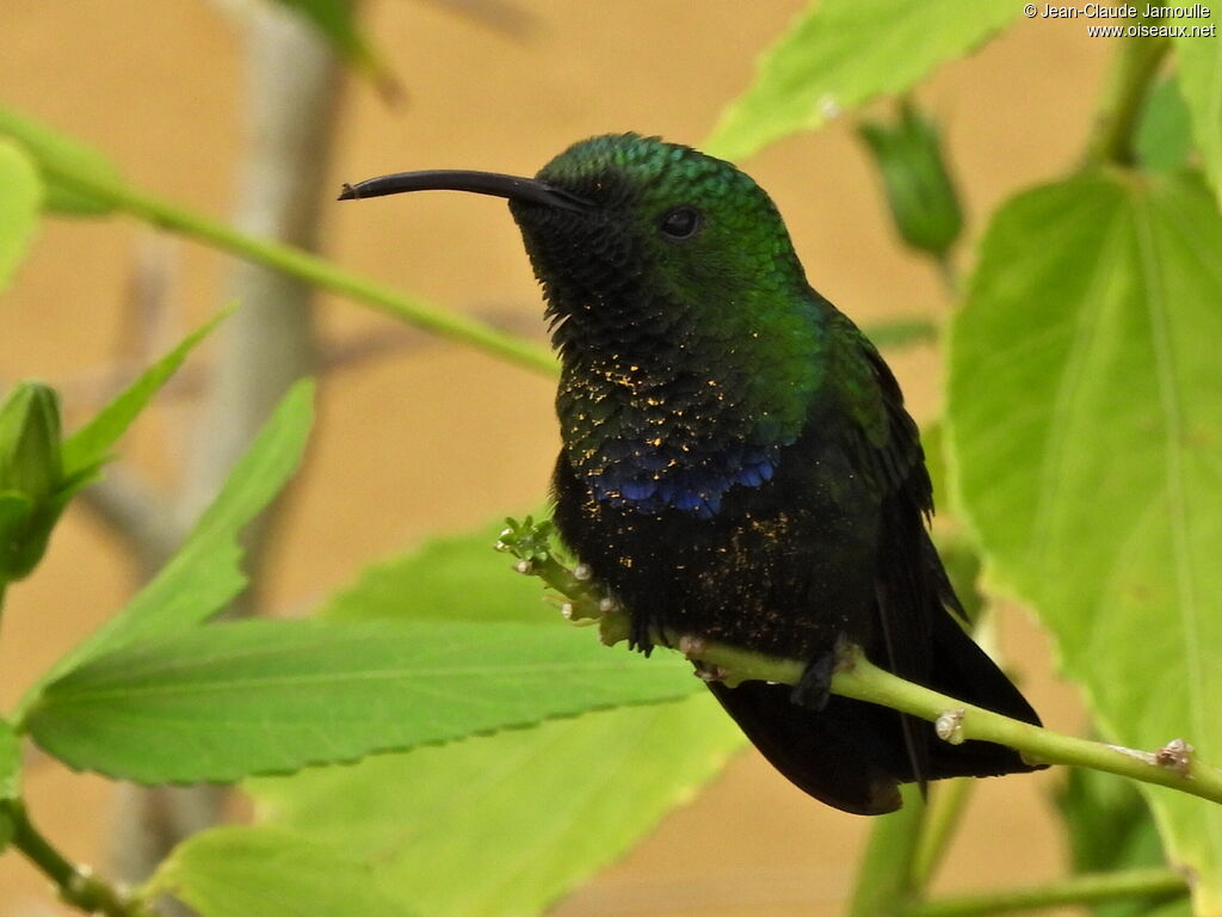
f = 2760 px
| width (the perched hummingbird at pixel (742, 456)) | 3.7 cm |
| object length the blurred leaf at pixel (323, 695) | 7.5 cm |
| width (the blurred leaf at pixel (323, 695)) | 1.6 cm |
